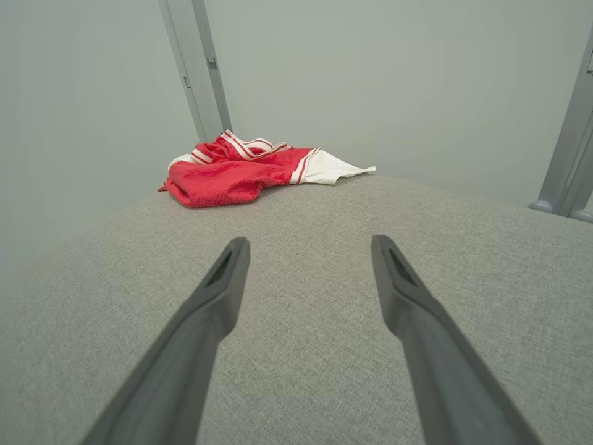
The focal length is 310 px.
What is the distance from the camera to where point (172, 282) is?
0.975ft

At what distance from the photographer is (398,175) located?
2.492 ft

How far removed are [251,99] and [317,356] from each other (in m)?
0.950

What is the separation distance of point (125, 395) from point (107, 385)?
21.7 cm

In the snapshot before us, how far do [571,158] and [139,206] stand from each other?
731 millimetres

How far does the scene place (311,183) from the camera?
0.442 m

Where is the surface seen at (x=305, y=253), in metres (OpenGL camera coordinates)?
(0.009, -0.030, -0.303)

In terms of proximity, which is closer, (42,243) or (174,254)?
(174,254)

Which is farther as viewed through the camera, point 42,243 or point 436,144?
point 42,243

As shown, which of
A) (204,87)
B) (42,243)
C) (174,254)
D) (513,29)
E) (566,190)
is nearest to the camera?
(174,254)

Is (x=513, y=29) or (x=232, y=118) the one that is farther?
(x=232, y=118)

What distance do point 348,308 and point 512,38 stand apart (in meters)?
0.557

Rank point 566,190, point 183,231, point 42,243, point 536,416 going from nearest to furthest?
point 536,416
point 183,231
point 566,190
point 42,243

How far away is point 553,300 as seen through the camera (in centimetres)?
22.1

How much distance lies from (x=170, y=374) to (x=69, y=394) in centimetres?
24.1

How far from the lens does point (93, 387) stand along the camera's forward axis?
0.733 feet

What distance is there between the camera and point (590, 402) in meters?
0.162

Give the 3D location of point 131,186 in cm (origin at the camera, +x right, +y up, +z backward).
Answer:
(-52.9, 11.5, -97.1)

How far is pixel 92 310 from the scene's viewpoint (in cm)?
28.7

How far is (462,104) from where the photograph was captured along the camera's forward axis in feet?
1.937

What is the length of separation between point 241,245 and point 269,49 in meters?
0.904

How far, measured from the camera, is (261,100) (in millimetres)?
970

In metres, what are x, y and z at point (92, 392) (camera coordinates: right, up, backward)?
(-0.151, -0.126, -0.220)
